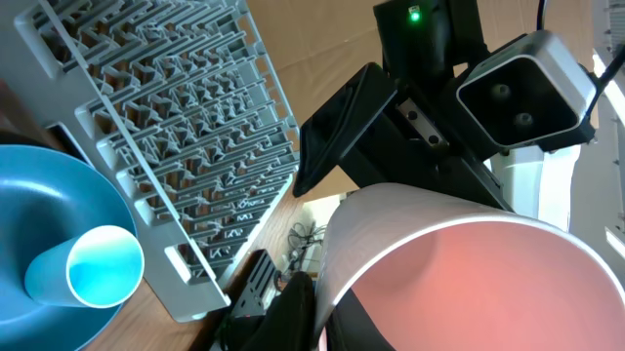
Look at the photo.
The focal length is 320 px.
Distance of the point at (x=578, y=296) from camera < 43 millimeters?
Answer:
no
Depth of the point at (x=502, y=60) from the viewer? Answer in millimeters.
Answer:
144 millimeters
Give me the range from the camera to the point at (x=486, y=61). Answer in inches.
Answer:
6.2 inches
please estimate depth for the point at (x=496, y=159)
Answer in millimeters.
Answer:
267 millimeters
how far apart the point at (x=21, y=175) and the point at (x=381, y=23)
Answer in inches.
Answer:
14.4 inches
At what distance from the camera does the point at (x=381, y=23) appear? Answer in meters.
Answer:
0.235 meters
